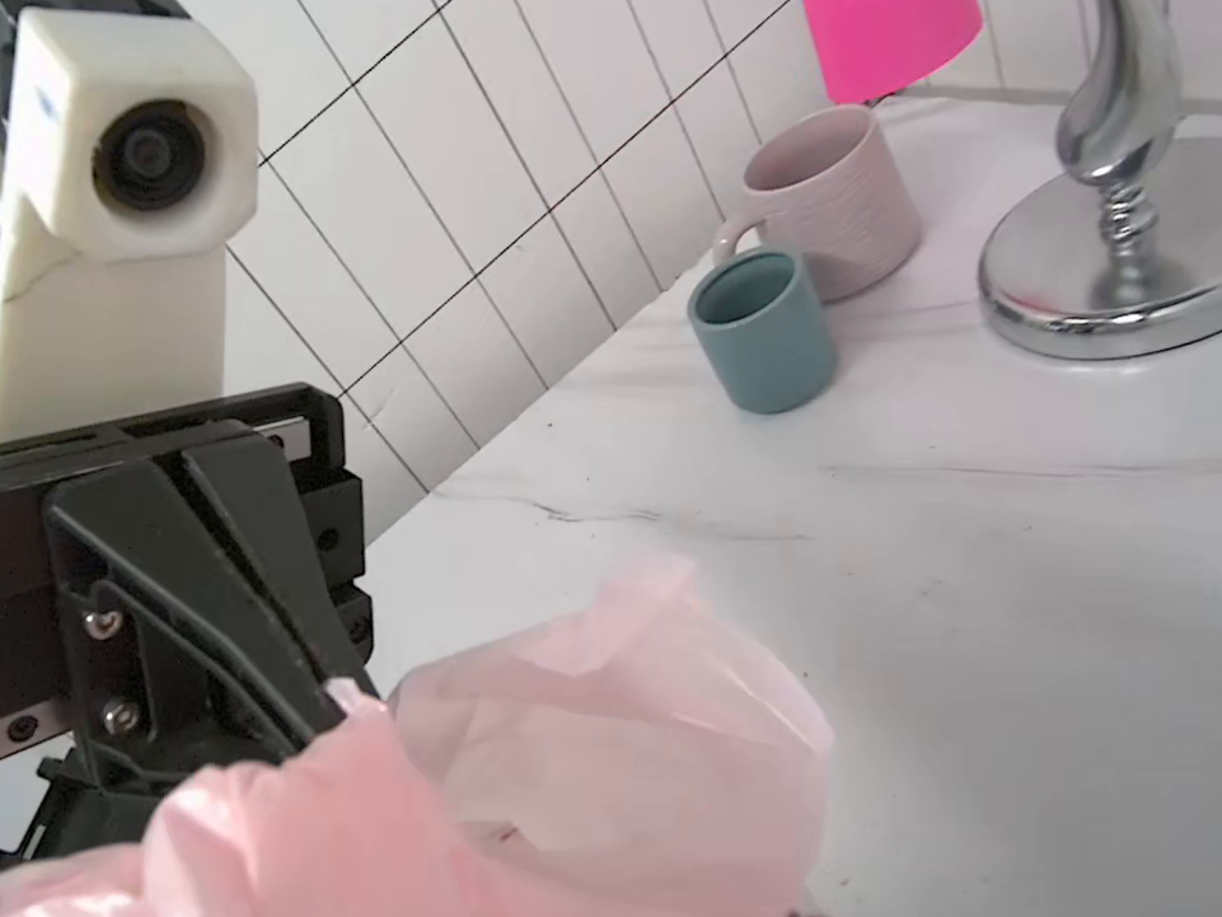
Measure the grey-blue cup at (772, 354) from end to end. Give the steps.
Physical span ~ 9.9 cm
Opposite edges: (734, 257), (794, 407)
Span in the image = sqrt((794 - 734)**2 + (407 - 257)**2) = 162 px
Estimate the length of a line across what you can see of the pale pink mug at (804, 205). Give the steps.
Physical span ~ 11.5 cm
Opposite edges: (774, 139), (845, 297)
Span in the image = sqrt((845 - 774)**2 + (297 - 139)**2) = 173 px
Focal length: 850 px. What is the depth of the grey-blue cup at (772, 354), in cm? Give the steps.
Depth = focal length * physical span / span in the image = 850 * 9.9 / 162 = 51.9 cm
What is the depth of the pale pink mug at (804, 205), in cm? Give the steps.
Depth = focal length * physical span / span in the image = 850 * 11.5 / 173 = 56.5 cm
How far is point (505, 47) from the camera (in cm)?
64.9
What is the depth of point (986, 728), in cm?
35.1
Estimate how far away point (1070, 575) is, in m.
0.38
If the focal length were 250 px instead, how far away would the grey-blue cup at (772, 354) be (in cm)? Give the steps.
Depth = focal length * physical span / span in the image = 250 * 9.9 / 162 = 15.3 cm
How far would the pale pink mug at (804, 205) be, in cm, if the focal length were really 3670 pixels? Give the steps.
Depth = focal length * physical span / span in the image = 3670 * 11.5 / 173 = 244.0 cm
